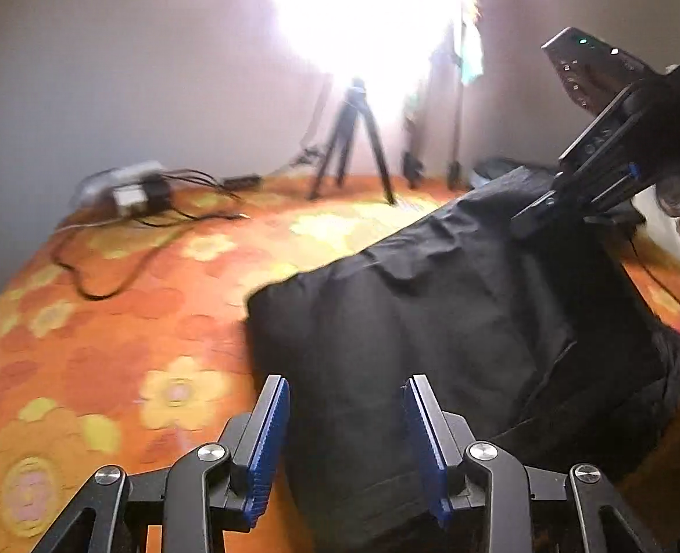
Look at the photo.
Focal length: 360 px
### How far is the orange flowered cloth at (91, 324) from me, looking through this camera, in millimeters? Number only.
276

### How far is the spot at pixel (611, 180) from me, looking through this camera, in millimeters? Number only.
191

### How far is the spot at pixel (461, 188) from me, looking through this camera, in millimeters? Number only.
652

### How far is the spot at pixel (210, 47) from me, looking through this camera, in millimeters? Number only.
481

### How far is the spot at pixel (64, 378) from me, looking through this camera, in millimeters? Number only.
217

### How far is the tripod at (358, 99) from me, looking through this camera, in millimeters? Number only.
468

